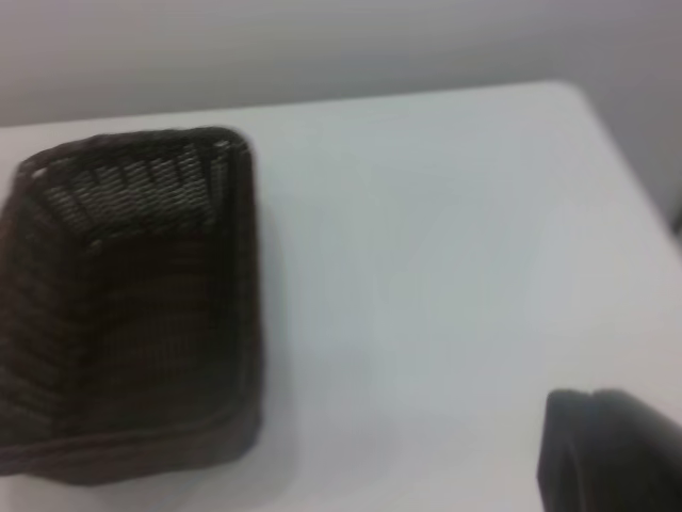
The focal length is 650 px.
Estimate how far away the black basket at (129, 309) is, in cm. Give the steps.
Actual size ≈ 26.5 cm
Opposite edges: (131, 132), (131, 478)
Size in pixels = 478 - 132 = 346 px
Depth = focal length * actual size / size in pixels = 650 * 26.5 / 346 = 49.8 cm
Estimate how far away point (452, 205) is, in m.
0.586
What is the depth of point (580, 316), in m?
0.506
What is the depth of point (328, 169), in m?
0.623
